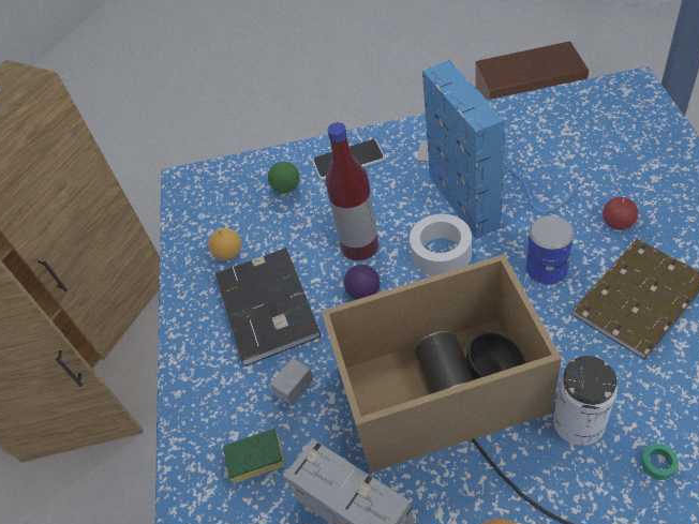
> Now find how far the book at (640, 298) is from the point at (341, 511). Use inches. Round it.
25
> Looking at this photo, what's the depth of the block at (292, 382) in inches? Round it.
46
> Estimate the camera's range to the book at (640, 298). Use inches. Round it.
47
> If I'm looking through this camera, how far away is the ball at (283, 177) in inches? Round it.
57
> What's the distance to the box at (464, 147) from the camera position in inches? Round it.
48
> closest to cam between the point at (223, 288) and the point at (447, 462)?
point at (447, 462)
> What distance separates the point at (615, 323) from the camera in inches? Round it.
46
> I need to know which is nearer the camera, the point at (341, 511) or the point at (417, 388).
point at (341, 511)
